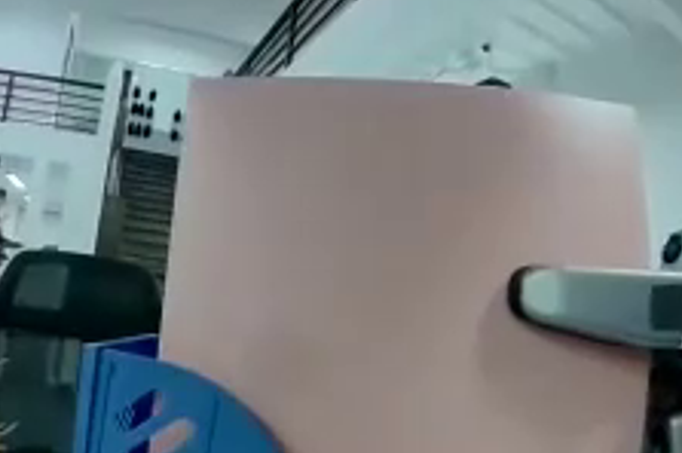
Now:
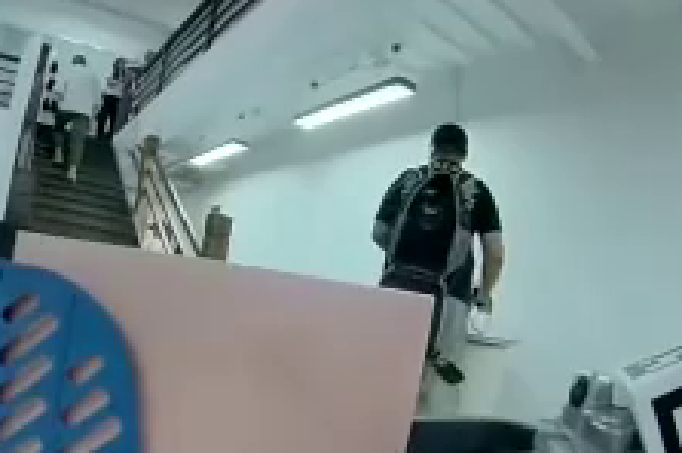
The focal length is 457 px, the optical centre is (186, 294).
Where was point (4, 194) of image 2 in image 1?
[95, 219]
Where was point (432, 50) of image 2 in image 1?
[524, 47]
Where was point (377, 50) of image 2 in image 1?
[466, 51]
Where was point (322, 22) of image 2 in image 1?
[407, 27]
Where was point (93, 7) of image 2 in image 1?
[171, 30]
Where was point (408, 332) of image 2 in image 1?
moved
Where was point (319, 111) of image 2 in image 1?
hidden
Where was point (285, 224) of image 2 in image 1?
hidden
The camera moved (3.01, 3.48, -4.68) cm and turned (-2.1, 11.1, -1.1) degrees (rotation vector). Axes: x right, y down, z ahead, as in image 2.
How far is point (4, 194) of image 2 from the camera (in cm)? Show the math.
Same point in image 1: (95, 219)
Lens distortion: too large to triangulate
Depth: about 258.6 cm
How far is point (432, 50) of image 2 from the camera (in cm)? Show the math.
Same point in image 1: (524, 47)
Lens distortion: too large to triangulate
Depth: about 260.3 cm
